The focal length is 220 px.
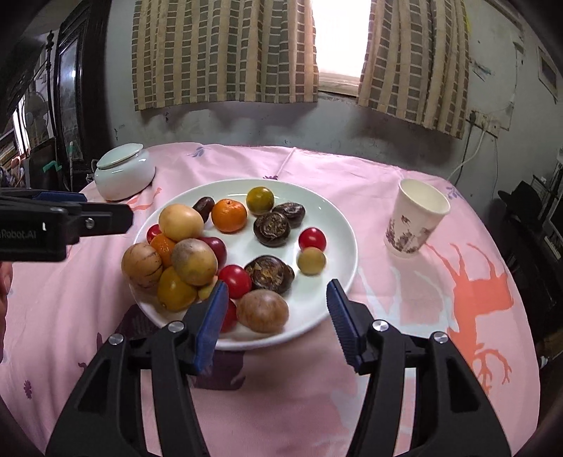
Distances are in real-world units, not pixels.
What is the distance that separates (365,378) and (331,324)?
62 millimetres

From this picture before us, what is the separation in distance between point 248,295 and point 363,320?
99mm

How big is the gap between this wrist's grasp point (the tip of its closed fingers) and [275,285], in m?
0.058

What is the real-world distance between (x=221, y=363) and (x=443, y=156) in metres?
1.094

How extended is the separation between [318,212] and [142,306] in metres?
0.232

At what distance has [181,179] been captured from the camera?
1.230ft

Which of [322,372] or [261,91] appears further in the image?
[261,91]

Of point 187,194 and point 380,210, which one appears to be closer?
point 187,194

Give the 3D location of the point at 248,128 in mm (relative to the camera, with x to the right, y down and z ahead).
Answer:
(-139, -460, 904)

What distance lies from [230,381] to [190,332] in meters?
0.103

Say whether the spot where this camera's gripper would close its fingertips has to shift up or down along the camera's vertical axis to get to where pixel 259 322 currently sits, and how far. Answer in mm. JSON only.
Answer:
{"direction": "down", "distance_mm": 31}

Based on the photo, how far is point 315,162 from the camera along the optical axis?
43.3 centimetres

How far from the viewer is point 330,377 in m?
0.145

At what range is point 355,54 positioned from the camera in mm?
621

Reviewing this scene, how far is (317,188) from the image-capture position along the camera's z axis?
0.358 m

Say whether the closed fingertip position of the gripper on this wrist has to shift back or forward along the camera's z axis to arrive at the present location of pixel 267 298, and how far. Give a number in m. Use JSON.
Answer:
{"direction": "forward", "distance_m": 0.027}

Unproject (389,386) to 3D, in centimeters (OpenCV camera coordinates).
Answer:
(3.3, 4.7, 4.6)

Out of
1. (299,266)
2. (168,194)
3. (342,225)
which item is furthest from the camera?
(168,194)

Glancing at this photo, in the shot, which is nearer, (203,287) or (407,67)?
(203,287)

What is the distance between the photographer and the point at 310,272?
21.5cm

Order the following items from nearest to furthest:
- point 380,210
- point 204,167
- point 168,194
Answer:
1. point 380,210
2. point 168,194
3. point 204,167

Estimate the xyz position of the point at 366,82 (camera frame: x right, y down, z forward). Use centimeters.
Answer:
(30.6, -51.4, 57.9)

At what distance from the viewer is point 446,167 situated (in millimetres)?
766

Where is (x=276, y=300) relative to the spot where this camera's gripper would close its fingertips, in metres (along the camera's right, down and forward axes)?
(-0.003, 0.016, 0.028)

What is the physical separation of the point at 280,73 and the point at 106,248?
2.499 ft

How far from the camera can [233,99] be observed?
74.1 centimetres

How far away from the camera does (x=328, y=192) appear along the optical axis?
34.9 centimetres
